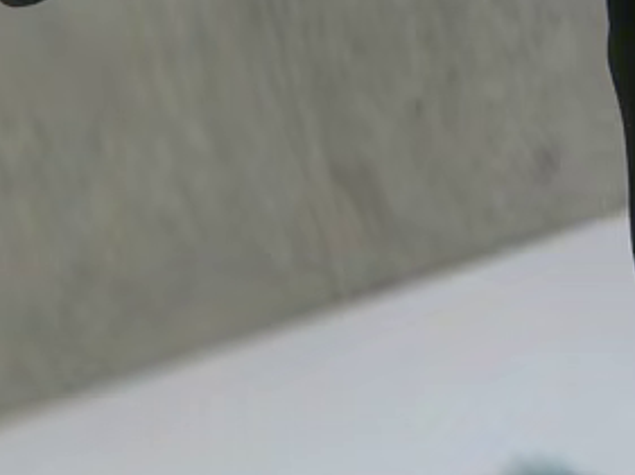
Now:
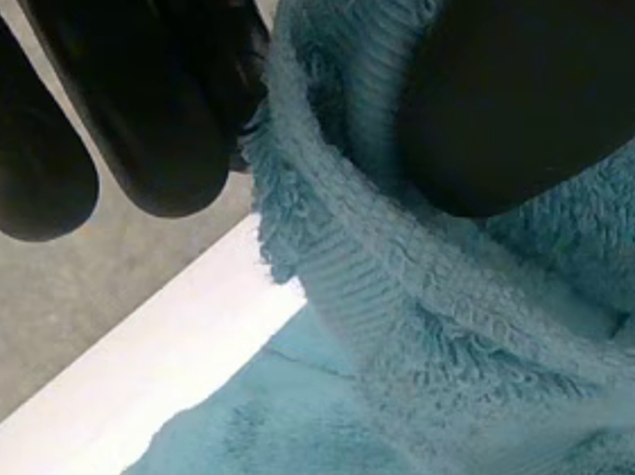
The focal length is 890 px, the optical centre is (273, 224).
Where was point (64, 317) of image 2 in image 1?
out of view
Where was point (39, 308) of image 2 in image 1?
out of view
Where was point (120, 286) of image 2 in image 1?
[5, 395]
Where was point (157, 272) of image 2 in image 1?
[42, 395]
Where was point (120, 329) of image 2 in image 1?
out of view
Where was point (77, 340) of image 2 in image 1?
out of view
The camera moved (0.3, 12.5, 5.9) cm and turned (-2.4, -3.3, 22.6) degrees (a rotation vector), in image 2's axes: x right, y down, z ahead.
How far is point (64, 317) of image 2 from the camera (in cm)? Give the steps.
In image 1: out of view, so can't triangulate
Depth by eye ≈ 65.5 cm
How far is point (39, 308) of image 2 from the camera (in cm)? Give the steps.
In image 1: out of view, so can't triangulate
Depth by eye ≈ 64.8 cm
